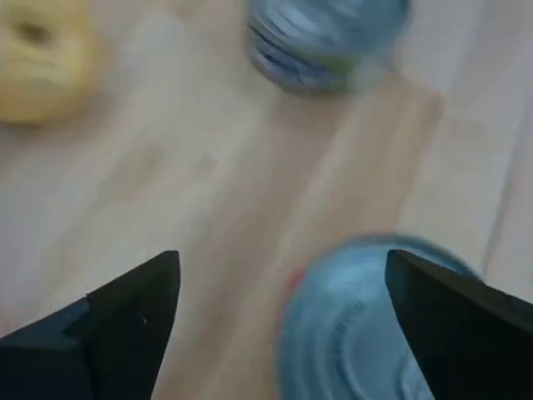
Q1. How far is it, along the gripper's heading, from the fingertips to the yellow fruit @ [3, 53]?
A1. 52 millimetres

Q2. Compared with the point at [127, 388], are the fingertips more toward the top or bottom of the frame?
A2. top

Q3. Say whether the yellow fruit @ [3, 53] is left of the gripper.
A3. yes

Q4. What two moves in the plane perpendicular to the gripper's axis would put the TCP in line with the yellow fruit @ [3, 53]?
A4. left by 108 millimetres and up by 63 millimetres

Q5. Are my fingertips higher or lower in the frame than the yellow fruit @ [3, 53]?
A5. lower

